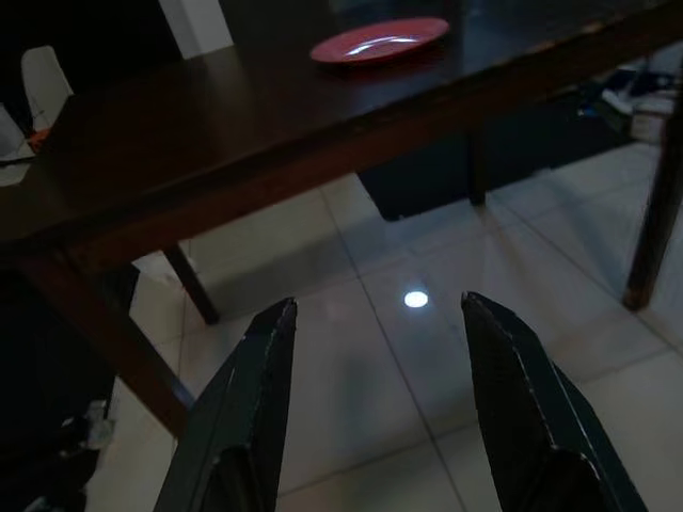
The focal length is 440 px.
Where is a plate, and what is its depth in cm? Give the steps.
Location: (378, 42)
Edges: (310, 56), (448, 27)
Apparent size = √((448 − 310)² + (56 − 27)²) = 141 px
Physical size ≈ 19.2 cm
Distance from the camera = focal length × physical size / apparent size = 440 × 19.2 / 141 = 59.9 cm
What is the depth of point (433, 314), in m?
1.078
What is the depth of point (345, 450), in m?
0.863
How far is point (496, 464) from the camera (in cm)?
9.1
